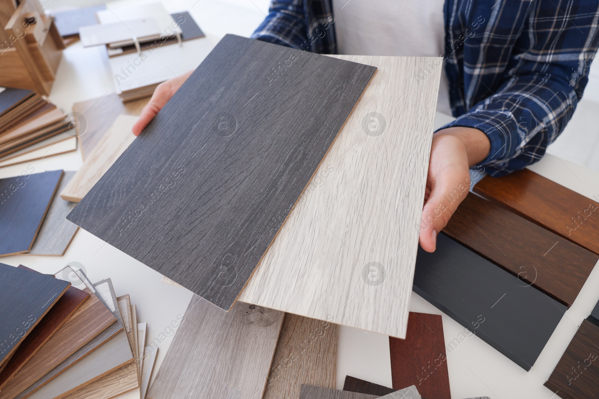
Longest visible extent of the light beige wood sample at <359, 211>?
27.5 cm
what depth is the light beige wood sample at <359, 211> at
42.2 cm
